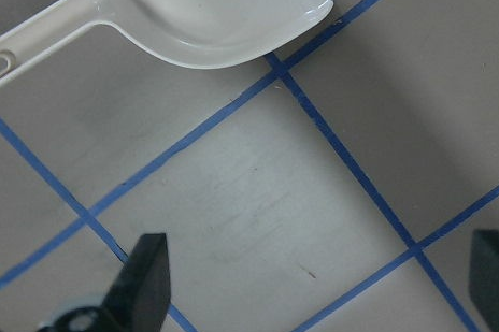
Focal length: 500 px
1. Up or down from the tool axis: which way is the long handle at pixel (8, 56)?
Up
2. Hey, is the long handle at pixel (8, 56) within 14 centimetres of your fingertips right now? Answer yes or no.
No
